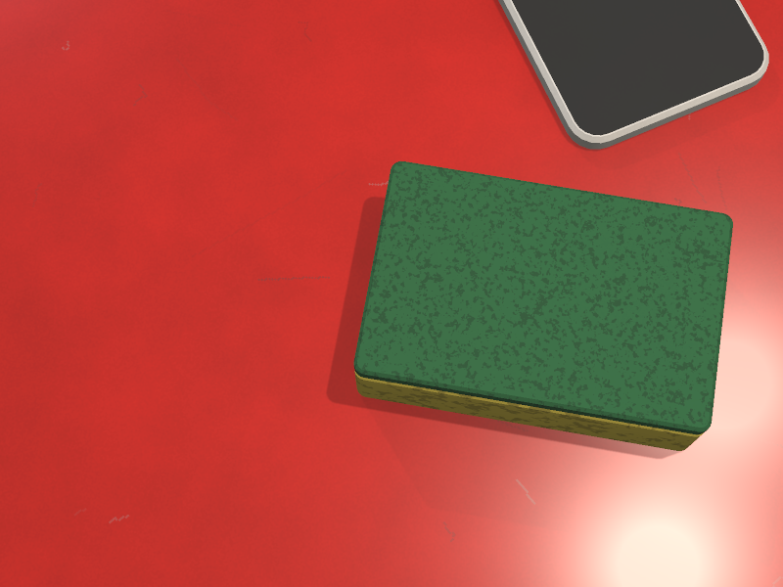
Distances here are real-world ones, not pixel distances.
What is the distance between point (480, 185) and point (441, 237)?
20 millimetres

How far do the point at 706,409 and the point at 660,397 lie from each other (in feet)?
0.043

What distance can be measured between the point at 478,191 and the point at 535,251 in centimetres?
2.5

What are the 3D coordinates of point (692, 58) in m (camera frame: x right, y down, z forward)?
(0.097, -0.076, 0.431)

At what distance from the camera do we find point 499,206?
0.391 meters

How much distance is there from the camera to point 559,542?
39.4cm

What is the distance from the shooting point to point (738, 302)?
1.363ft

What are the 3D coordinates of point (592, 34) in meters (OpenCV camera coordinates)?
(0.065, -0.084, 0.434)

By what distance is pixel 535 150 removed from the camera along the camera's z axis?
0.431 metres

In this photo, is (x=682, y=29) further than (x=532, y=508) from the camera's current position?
Yes

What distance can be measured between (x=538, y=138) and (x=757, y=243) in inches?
3.00

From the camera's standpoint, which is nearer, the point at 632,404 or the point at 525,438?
the point at 632,404

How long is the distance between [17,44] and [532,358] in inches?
7.98

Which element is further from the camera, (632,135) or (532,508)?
(632,135)

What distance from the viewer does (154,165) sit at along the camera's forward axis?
0.430 meters

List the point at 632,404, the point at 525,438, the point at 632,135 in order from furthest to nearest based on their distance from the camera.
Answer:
the point at 632,135 > the point at 525,438 > the point at 632,404

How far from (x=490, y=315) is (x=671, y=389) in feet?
0.179

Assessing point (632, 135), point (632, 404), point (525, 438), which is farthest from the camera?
point (632, 135)

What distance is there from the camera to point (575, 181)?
42.8cm

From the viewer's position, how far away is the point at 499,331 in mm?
380

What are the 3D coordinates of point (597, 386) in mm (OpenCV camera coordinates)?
(58, 26, 375)

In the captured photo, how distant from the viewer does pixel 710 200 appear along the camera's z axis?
42.5 centimetres

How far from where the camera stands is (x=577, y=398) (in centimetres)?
37.4
